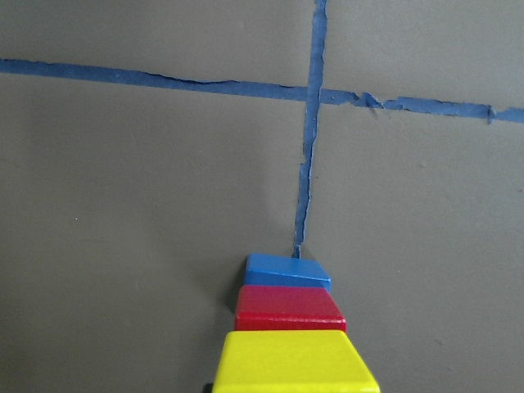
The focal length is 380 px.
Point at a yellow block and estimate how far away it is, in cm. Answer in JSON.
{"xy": [270, 360], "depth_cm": 13.9}
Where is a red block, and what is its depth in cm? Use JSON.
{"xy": [264, 307], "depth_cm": 17.9}
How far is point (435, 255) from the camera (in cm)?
26.8
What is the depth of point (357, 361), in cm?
13.8
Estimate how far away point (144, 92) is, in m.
0.26
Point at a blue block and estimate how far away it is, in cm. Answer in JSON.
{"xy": [264, 269], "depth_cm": 22.1}
